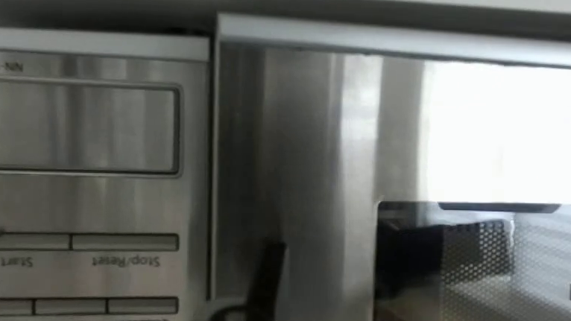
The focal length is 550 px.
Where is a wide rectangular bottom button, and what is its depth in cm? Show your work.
Pixel: (124, 305)
Opposite edges: (108, 305), (177, 305)
Size in the image = 177 − 108 = 69 px
True size ≈ 2.3 cm
Depth = focal length × true size ÷ size in the image = 550 × 2.3 ÷ 69 = 18.3 cm
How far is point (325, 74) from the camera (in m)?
0.188
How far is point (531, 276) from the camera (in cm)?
20.3
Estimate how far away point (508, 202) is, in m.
0.200
